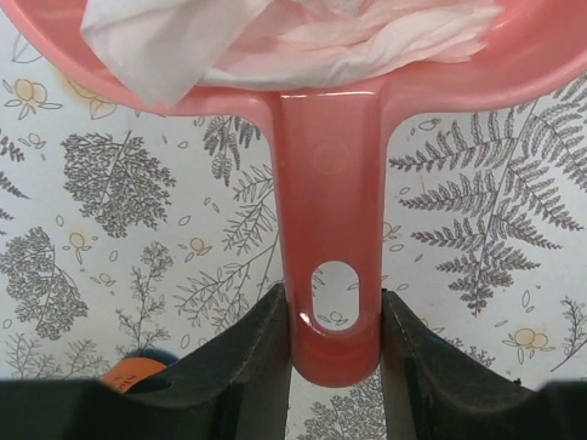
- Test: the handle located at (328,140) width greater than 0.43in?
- yes
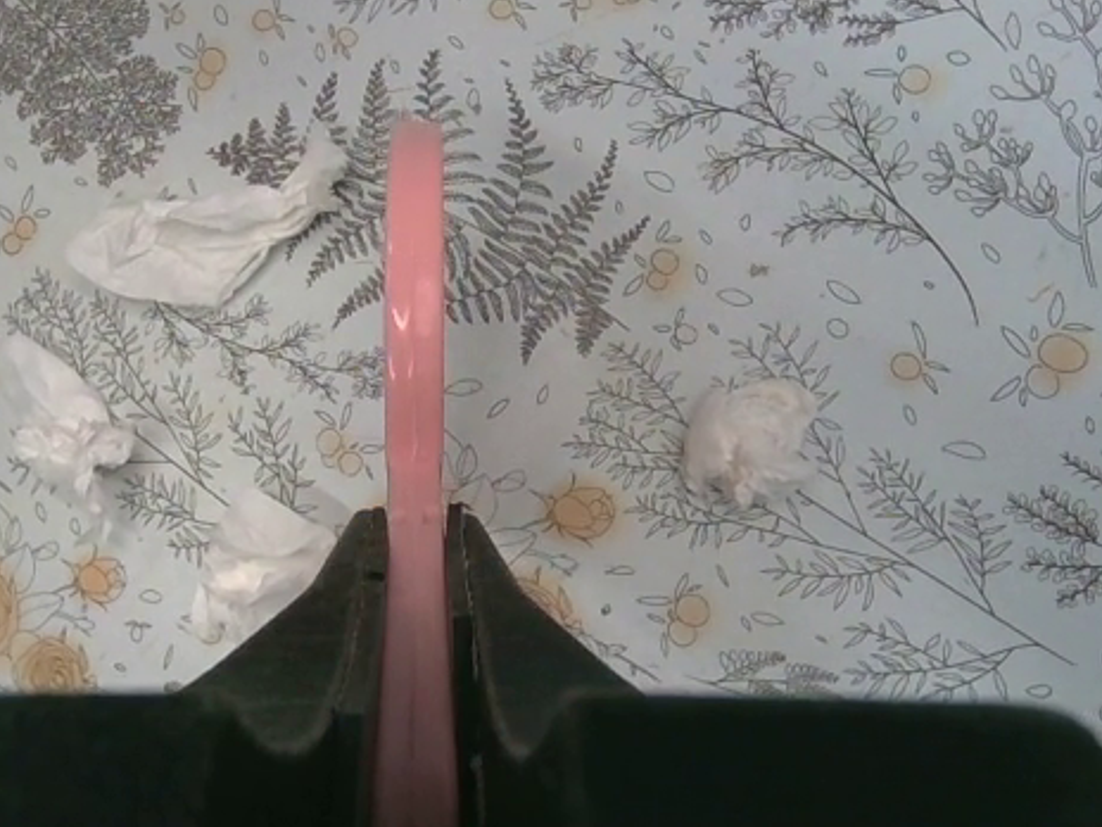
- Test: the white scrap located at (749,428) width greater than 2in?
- no
